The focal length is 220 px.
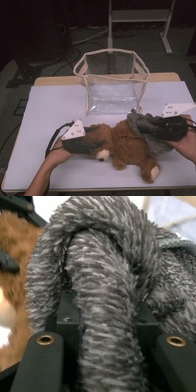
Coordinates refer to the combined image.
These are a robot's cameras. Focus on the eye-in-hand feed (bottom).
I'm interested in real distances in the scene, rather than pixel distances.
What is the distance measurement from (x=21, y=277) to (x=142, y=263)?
5.32 inches

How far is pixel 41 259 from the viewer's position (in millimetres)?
91

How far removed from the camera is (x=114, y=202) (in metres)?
0.092

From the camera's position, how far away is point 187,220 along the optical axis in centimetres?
43.1

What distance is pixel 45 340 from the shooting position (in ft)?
0.230

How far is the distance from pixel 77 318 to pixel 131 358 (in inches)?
0.87

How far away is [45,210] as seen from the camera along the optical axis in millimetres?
463

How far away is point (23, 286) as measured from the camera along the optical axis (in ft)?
0.644

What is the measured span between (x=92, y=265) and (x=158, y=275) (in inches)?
1.41

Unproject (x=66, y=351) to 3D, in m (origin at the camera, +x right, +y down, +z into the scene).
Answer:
(-0.011, 0.020, 0.075)

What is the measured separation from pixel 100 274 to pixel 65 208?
0.106 feet

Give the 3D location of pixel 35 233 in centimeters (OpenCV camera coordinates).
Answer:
(-6.4, -6.1, 21.7)

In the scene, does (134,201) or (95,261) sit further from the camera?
(134,201)

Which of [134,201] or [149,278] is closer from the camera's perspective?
[149,278]

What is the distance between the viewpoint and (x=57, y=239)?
3.49 inches

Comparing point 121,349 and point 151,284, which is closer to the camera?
point 121,349

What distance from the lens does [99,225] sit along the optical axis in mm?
89
